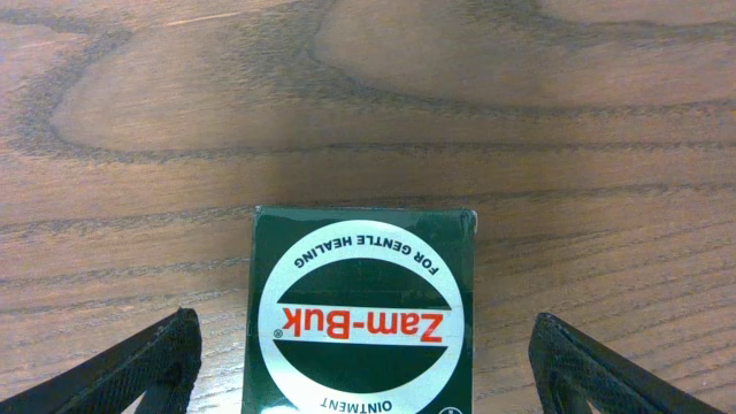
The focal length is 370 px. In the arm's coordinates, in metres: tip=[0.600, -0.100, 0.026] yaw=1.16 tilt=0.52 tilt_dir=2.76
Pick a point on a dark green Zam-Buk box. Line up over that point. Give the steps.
Dark green Zam-Buk box: pixel (359, 346)
Spot straight below the gripper: (364, 339)
Offset right in the image ≈ -0.001 m
Offset up in the image ≈ -0.002 m
Image right, in the arm's axes = (cos(yaw), sin(yaw)) = (cos(1.16), sin(1.16)) = (0.399, 0.917)
Image up, in the arm's axes = (-sin(yaw), cos(yaw)) = (-0.917, 0.399)
Move = offset right * image right + offset up * image up = -0.001 * (0.399, 0.917) + (-0.002) * (-0.917, 0.399) = (0.001, -0.002) m
Goal = tip + move = (0.600, -0.100) + (0.001, -0.002) = (0.601, -0.102) m
Length of the move = sqrt(0.001^2 + (-0.002)^2) = 0.002 m
Lined up before moving (within 0.02 m)? 0.002 < 0.02, so yes
